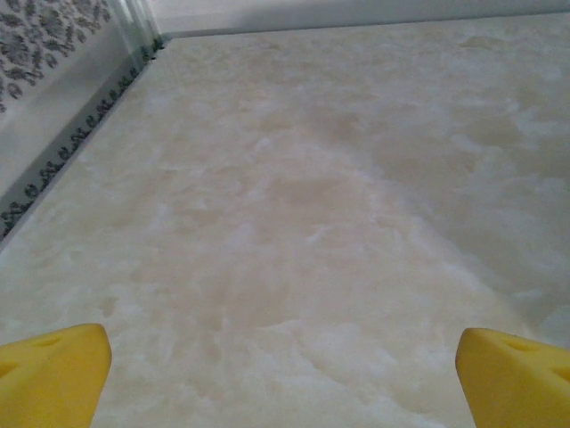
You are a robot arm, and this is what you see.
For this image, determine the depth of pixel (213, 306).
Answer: 20.3cm
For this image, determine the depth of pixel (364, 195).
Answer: 24.1cm
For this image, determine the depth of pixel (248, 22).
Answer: 47.0cm
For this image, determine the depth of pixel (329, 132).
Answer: 29.0cm
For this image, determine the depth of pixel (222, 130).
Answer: 31.4cm
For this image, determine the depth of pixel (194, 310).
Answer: 20.3cm
